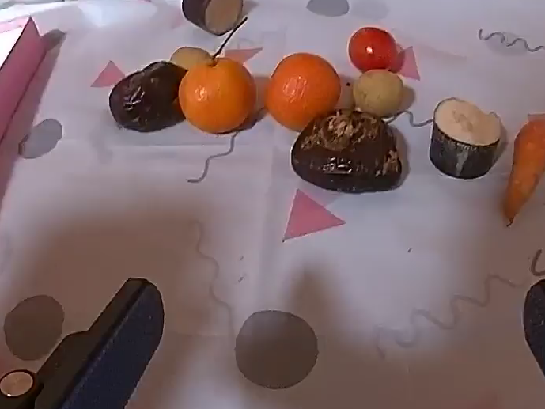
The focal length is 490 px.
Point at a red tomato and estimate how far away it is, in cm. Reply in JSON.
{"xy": [372, 49], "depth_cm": 27.4}
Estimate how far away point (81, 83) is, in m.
0.275
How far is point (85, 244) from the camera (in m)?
0.192
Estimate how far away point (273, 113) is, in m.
0.243
